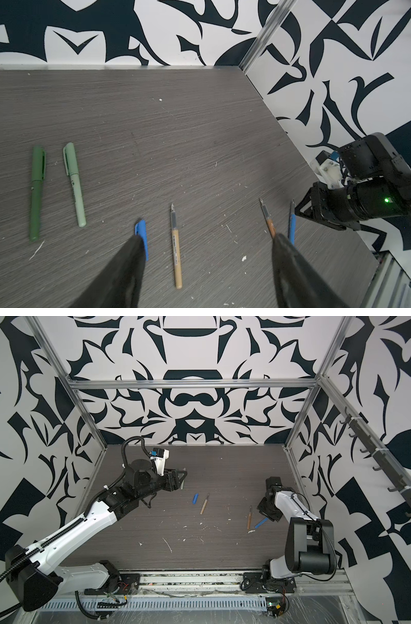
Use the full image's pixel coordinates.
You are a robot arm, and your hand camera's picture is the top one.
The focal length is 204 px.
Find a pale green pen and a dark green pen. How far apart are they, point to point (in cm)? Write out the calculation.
Pale green pen: at (74, 183), depth: about 33.3 cm
Dark green pen: at (36, 196), depth: about 30.5 cm
Gap in the image plane: about 4.1 cm
Depth gap = 33.3 - 30.5 = 2.8 cm
Straight-line distance = sqrt(gap in the image plane^2 + depth gap^2) = sqrt(4.1^2 + 2.8^2) = 5.0 cm
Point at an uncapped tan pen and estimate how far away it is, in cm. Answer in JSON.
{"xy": [176, 247], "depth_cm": 34.9}
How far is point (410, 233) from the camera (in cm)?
54.2
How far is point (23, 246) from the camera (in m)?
0.277
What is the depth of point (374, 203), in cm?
32.7
